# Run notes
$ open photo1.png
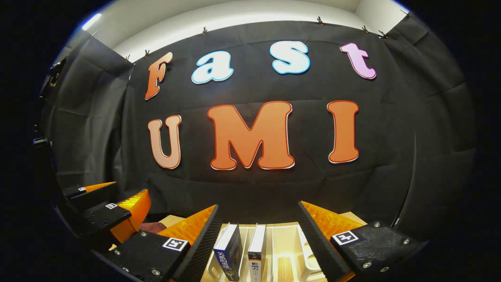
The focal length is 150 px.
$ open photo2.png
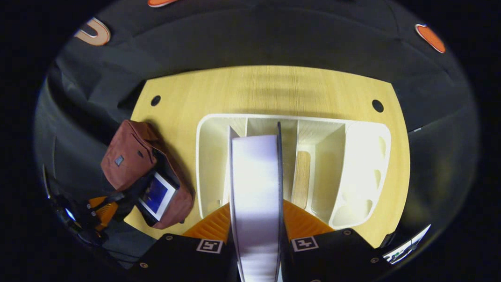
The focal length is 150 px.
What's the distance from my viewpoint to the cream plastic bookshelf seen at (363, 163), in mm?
213

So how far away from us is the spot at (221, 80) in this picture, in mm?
442

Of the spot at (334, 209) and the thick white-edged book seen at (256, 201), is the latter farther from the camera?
no

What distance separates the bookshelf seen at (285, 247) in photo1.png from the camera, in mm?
356

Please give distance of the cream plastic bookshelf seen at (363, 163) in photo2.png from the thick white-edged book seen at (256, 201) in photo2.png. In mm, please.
222

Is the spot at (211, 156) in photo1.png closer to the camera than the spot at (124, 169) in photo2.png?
no

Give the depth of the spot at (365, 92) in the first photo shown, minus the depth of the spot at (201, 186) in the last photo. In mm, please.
280

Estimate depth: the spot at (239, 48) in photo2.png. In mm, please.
322

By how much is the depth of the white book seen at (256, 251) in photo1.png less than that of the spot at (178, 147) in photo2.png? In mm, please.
124

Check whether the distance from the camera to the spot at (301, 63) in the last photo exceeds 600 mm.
no

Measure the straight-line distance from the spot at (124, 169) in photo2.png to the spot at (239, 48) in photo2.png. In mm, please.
504

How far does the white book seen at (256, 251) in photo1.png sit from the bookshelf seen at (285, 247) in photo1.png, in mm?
127

